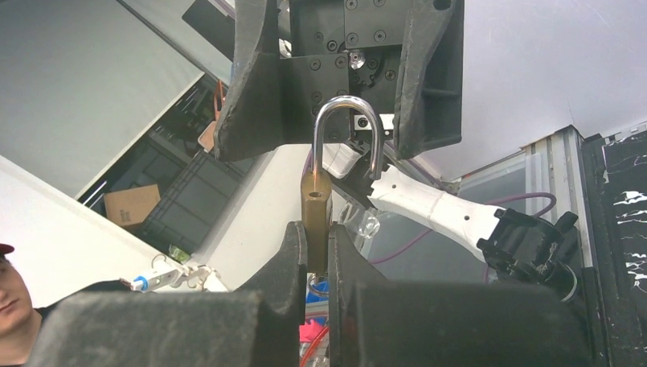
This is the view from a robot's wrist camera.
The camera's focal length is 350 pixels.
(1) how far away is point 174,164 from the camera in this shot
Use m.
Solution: 2.56
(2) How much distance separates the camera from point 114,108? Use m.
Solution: 2.45
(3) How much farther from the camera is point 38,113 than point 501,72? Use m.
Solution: 1.59
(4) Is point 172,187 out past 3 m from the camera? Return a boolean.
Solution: False
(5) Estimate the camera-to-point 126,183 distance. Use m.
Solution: 2.34
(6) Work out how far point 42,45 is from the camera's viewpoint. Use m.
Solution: 2.33
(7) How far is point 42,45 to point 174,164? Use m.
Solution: 1.14
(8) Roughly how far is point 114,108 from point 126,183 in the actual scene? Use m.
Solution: 0.56
